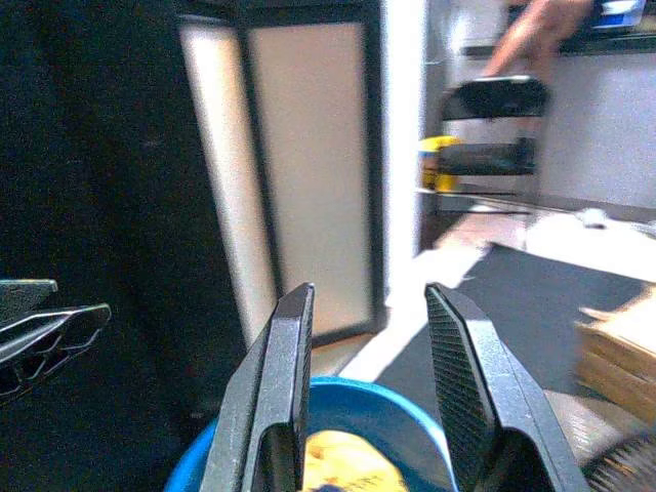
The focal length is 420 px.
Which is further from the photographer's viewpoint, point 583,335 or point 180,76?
point 583,335

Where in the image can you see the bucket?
(350, 405)

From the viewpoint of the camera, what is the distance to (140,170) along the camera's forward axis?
38.0 centimetres

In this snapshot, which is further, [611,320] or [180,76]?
[611,320]

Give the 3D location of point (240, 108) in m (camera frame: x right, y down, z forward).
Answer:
(-0.190, -0.289, 0.896)

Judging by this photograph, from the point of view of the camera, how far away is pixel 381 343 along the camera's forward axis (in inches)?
50.49

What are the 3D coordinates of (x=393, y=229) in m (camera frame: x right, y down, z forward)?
(0.191, -0.038, 1.233)

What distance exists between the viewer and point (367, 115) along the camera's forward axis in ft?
3.419

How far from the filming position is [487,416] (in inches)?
2.75

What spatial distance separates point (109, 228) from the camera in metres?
0.368

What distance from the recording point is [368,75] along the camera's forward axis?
99.8 cm

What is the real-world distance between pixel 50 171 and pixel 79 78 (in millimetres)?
75

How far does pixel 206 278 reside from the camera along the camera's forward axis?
468 mm

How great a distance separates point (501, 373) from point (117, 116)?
14.62 inches

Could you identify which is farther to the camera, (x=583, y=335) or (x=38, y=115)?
(x=583, y=335)

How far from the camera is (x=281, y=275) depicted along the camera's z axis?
44.38 inches

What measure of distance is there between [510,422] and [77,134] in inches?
14.43

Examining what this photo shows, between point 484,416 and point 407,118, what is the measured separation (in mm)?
1180
